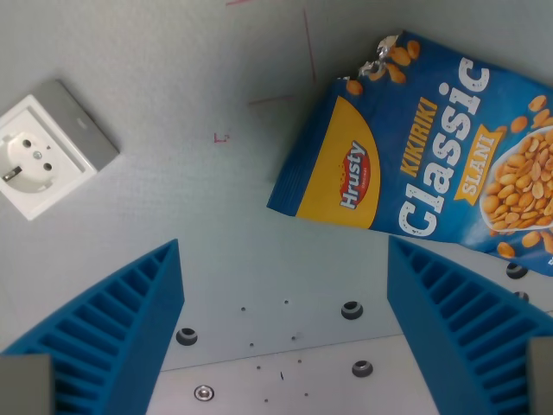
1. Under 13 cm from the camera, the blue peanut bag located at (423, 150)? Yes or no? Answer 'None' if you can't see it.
No.
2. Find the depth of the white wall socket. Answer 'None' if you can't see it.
Around 29.7 cm.
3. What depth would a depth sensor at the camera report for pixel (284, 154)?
Around 32.9 cm.
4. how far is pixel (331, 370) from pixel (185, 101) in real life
Around 22.5 cm.
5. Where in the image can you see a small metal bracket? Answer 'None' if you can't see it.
None
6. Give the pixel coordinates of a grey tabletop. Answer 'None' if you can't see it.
(216, 199)
